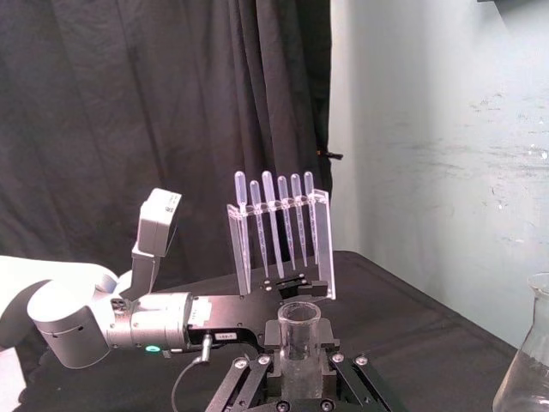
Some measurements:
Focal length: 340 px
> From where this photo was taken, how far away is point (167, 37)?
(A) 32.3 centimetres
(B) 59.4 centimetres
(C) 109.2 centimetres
C
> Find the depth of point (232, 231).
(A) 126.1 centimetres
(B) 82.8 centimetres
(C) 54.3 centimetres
C
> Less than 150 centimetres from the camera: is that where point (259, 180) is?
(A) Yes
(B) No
A
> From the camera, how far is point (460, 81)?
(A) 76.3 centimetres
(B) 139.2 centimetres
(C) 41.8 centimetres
A
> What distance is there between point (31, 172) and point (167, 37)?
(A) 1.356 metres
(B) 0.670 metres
B
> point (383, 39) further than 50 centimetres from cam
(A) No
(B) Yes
B
